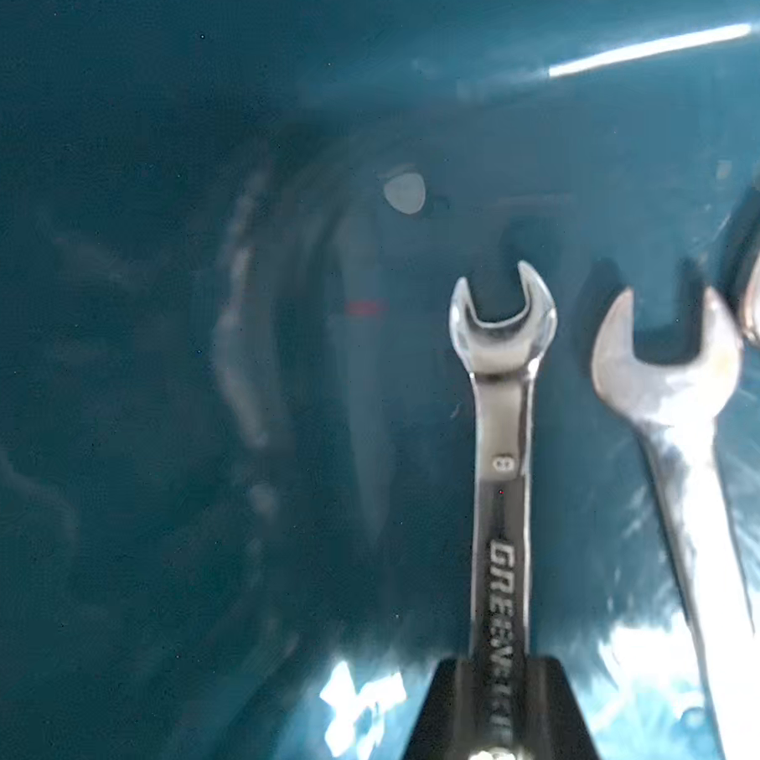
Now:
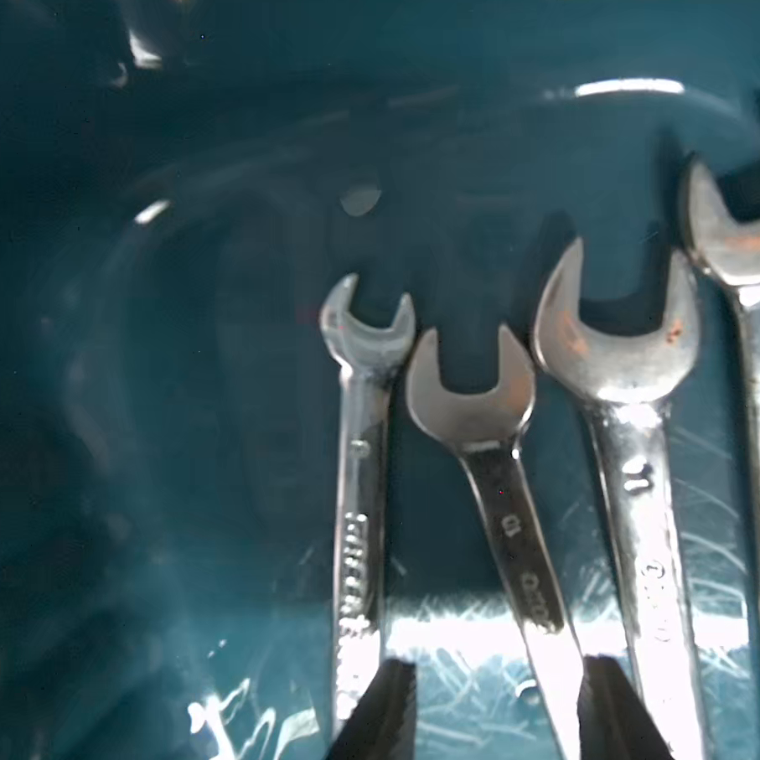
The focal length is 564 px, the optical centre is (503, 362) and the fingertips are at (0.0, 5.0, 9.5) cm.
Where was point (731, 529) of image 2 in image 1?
out of view
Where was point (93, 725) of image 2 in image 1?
[234, 717]
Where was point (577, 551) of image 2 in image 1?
[758, 558]
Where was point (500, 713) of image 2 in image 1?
[657, 731]
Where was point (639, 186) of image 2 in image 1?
out of view
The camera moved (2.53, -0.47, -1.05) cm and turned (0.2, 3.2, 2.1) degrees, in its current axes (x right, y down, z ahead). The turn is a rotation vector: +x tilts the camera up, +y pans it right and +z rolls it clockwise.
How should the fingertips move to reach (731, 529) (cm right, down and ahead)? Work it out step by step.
Same point in image 1: out of view, so can't triangulate
Depth ≈ 10.8 cm
Right of the camera ≈ 4.4 cm
Down from the camera ≈ 3.0 cm
From the fingertips = (right, down, depth) - fingertips = (4.4, 3.0, 10.8) - (0.0, 5.0, 9.5) = (4.4, -2.0, 1.3) cm
Between the fingers? no
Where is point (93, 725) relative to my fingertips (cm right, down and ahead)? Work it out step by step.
Same point in image 1: (234, 717)
Lens distortion: small
Corrected for the turn = (234, 717) rotated by (-0.2, -3.2, -2.1) degrees = (207, 740)
Parallax in x = 207 - 93 = 114 px
Pixels from centre = 207 - 503 = -296 px
Depth = (focal length * move right - pixels from centre * move ahead) / parallax = (564 * 2.53 - (-296) * (-1.05)) / 114 = (1426.92 - 310.8) / 114 = 1116.12 / 114 = 9.8 cm
Right of the camera ≈ -7.2 cm
Down from the camera ≈ 5.9 cm
From the fingertips = (right, down, depth) - fingertips = (-7.2, 5.9, 9.8) - (0.0, 5.0, 9.5) = (-7.2, 0.9, 0.3) cm
Between the fingers? no
